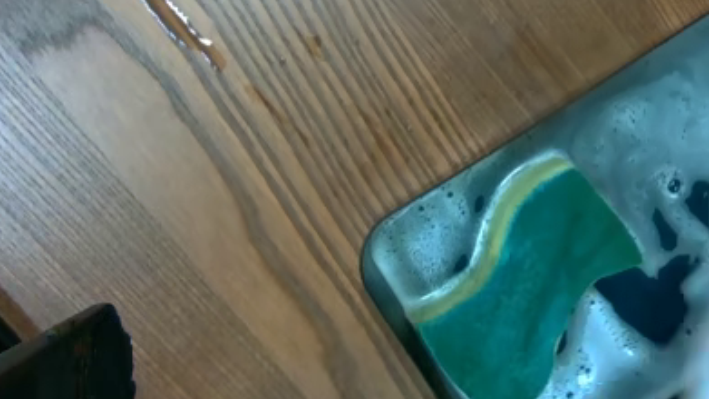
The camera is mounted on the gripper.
left or right of the jaws: the green-yellow sponge at pixel (541, 282)
Return JSON.
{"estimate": "right"}
Estimate the camera's range to the green-yellow sponge at pixel (541, 282). [cm] Return JSON.
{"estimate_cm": 27.5}
